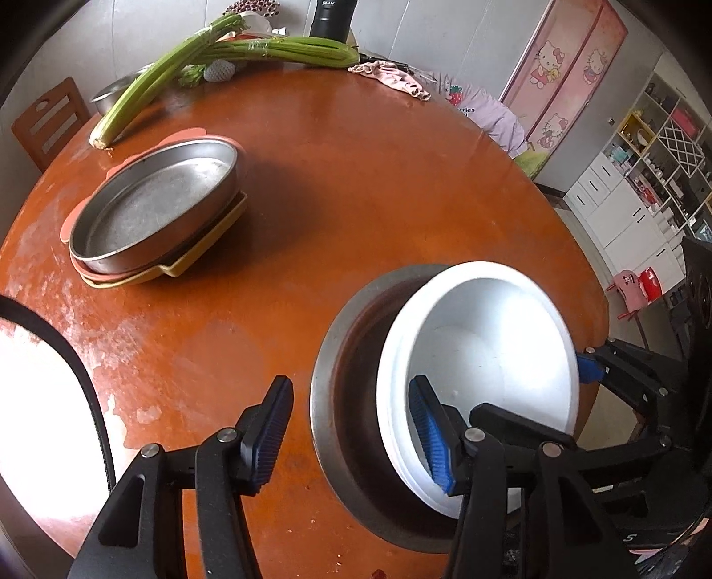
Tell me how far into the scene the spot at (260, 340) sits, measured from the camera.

0.150 metres

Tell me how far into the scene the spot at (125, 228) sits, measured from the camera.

0.138 metres

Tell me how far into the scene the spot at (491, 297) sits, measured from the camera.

0.123 metres

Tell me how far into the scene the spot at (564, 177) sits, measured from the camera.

1.854 metres

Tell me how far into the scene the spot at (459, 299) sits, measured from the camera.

0.123 metres

